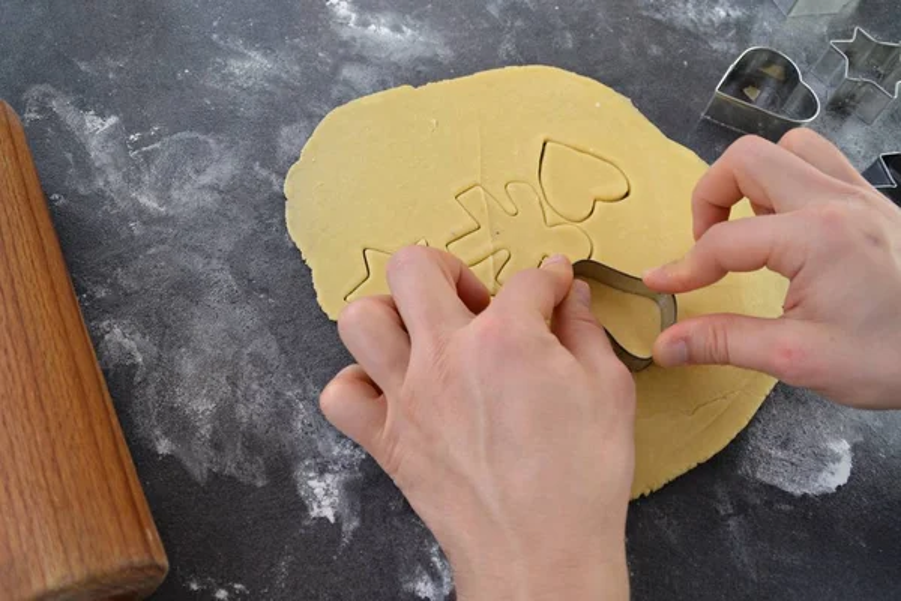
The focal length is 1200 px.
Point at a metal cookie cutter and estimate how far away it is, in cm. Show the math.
Pixel: (763, 95)
Edges: (714, 95), (816, 95)
Size in pixels = 816 - 714 = 102 px
Real size: about 5.5 cm
Distance = focal length * real size / size in pixels = 1200 * 5.5 / 102 = 64.7 cm
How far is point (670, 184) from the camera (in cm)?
59.9
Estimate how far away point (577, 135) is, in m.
0.610
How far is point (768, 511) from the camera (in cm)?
53.7
